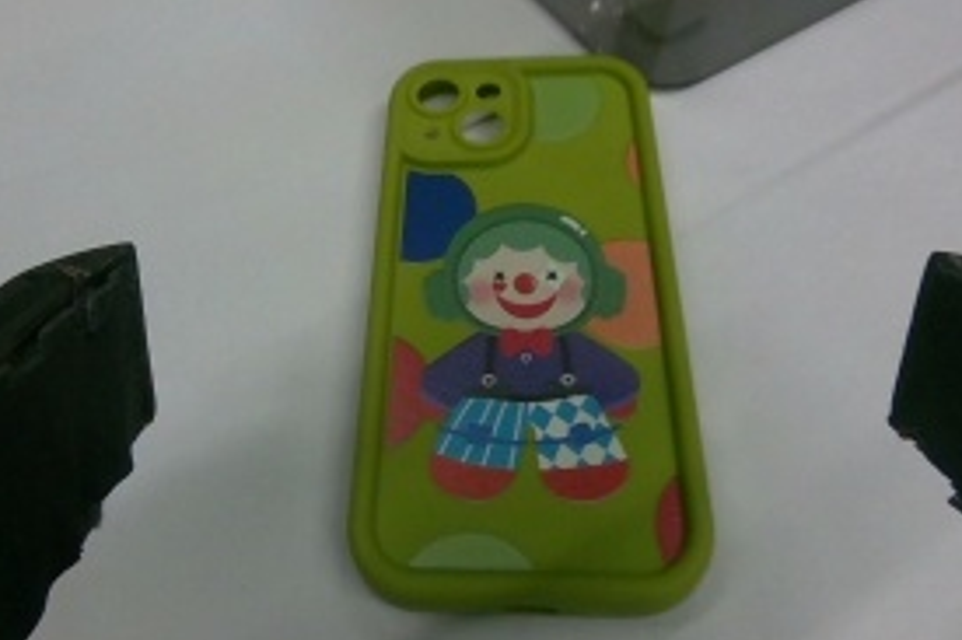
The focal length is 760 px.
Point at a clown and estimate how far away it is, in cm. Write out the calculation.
Location: (526, 382)
Edges: (446, 353), (613, 353)
Size in pixels = 613 - 446 = 167 px
Physical size: about 3.9 cm
Distance from the camera = focal length * physical size / size in pixels = 760 * 3.9 / 167 = 17.7 cm
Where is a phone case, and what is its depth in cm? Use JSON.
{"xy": [529, 491], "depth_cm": 16.1}
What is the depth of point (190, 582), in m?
0.17
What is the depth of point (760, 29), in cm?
22.9
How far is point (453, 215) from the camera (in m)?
0.20
